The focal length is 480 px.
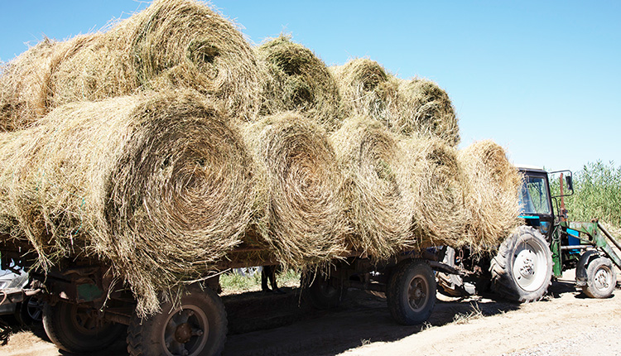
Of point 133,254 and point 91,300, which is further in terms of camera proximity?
point 91,300

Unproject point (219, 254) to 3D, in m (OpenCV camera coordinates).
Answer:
(-0.77, 0.64, 3.99)

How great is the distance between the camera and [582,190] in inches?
864

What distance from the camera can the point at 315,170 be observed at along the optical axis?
4949 millimetres

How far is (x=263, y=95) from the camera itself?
17.5 feet

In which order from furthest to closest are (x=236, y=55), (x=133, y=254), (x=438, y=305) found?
(x=438, y=305)
(x=236, y=55)
(x=133, y=254)

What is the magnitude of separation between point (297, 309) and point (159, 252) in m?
4.67

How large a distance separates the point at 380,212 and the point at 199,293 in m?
2.23

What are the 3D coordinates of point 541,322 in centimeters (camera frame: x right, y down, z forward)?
(340, 212, 699)

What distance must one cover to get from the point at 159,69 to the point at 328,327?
430cm

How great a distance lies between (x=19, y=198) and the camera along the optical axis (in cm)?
362

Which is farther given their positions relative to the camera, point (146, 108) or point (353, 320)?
point (353, 320)

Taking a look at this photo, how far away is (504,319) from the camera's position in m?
7.28

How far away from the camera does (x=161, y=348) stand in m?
4.14

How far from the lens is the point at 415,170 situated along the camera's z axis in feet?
20.0

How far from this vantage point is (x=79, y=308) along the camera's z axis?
559 cm

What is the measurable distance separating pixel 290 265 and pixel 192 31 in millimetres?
2647

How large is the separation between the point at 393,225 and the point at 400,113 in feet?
7.13

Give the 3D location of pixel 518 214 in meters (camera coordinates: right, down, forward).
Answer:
(3.40, 0.59, 7.78)

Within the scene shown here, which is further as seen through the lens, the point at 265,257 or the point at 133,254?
the point at 265,257

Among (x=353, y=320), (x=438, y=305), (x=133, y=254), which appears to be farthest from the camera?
(x=438, y=305)

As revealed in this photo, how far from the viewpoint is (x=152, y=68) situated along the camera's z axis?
4.76m

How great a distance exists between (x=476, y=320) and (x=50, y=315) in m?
5.84
